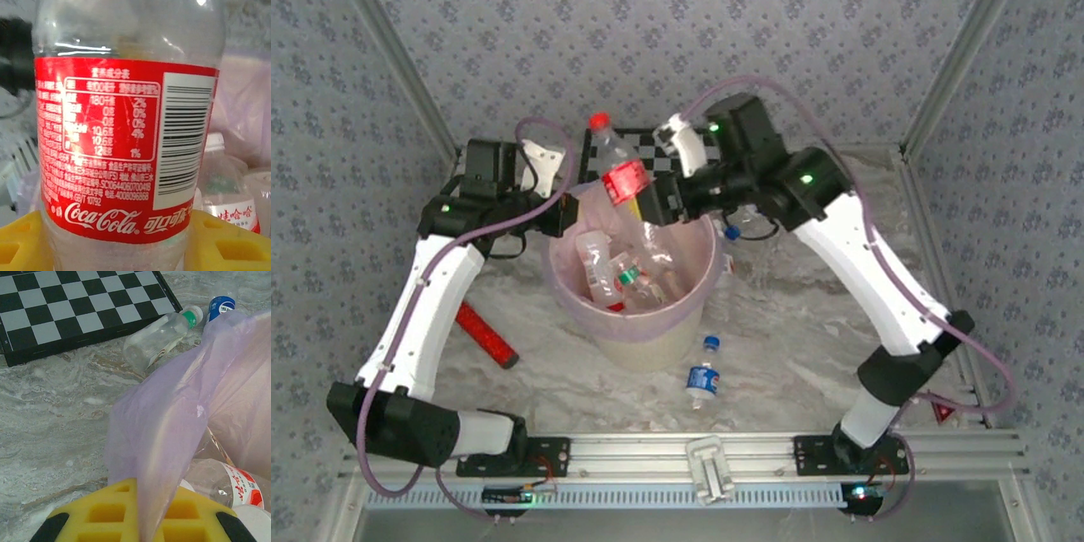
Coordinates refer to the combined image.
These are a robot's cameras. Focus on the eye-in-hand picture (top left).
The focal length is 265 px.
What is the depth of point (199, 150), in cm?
6.9
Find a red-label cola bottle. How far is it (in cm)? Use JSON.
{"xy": [127, 135], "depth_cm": 5.9}
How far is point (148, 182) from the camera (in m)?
0.062
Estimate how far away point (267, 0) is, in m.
0.547
